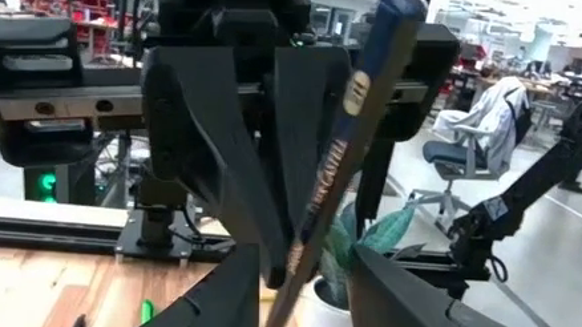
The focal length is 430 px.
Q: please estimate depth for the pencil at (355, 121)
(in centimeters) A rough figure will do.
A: roughly 7 cm
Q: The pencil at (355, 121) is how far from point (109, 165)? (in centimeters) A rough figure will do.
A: roughly 305 cm
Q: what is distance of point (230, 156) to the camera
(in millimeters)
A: roughly 133 mm
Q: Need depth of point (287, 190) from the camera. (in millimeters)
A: roughly 130 mm
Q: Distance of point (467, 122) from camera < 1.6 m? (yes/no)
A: no
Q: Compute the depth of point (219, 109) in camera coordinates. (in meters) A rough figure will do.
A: roughly 0.14 m
